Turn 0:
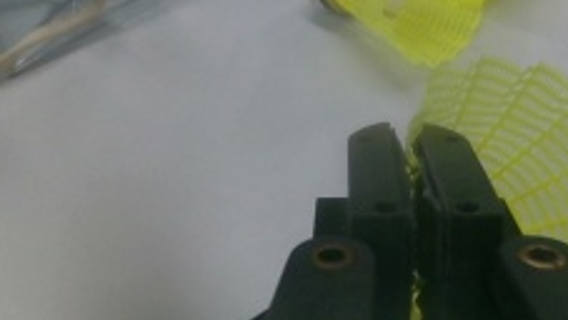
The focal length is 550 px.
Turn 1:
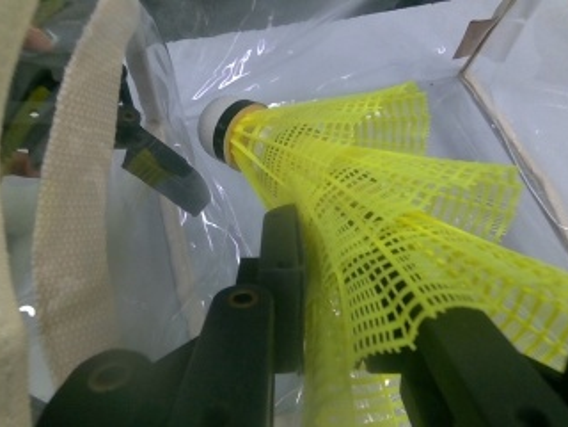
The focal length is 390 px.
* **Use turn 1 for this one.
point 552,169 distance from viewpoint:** 10.7in
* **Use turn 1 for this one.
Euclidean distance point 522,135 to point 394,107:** 8.0in
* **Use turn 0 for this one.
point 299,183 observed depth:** 7.9in
